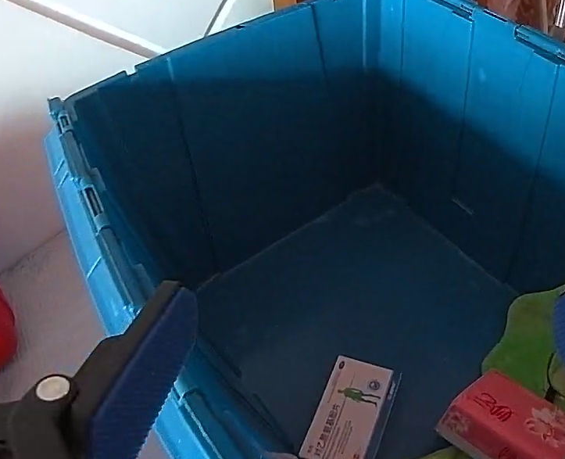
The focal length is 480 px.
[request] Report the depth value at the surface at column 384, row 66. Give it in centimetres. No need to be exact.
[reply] Approx. 55cm.
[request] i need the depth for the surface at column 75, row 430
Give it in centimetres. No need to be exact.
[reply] Approx. 7cm.
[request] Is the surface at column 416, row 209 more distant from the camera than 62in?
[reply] No.
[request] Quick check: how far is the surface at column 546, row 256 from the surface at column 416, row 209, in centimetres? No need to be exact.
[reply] Approx. 21cm.
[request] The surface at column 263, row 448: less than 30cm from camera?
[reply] Yes.
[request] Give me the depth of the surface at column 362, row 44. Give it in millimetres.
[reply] Approx. 528mm.
